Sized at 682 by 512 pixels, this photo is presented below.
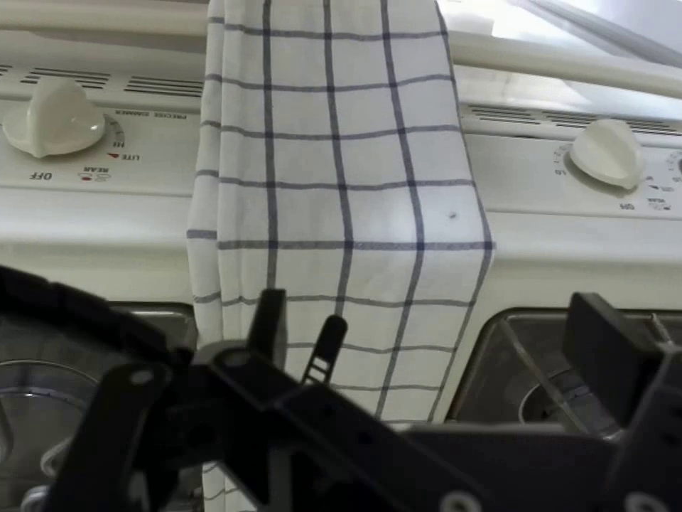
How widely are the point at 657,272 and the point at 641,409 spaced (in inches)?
10.32

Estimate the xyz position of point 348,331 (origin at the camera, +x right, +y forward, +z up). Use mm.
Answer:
(4, 303, -44)

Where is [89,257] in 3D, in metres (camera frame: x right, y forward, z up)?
(-0.123, 0.251, -0.001)

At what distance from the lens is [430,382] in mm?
341

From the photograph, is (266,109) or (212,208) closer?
(212,208)

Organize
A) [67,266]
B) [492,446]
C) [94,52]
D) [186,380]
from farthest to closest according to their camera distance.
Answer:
[94,52] → [67,266] → [186,380] → [492,446]

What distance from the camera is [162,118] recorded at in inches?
12.23

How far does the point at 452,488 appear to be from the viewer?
73mm

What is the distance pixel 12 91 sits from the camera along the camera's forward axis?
306 mm

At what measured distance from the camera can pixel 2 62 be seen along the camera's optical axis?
12.95 inches

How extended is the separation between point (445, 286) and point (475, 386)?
0.11 meters

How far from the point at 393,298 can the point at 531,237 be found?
0.09 meters

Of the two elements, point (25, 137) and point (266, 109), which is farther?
point (266, 109)

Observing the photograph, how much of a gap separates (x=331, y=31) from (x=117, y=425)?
29.3cm

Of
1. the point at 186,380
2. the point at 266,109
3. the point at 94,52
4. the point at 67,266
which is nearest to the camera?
the point at 186,380

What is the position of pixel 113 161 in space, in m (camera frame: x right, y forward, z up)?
(-0.122, 0.277, 0.051)

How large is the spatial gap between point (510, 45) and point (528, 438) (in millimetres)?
341

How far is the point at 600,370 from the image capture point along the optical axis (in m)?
0.14

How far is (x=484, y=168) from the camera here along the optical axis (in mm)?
330

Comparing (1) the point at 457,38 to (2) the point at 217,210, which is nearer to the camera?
(2) the point at 217,210

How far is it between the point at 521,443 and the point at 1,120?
1.023 ft

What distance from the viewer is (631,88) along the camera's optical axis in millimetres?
406

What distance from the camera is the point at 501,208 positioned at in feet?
1.01
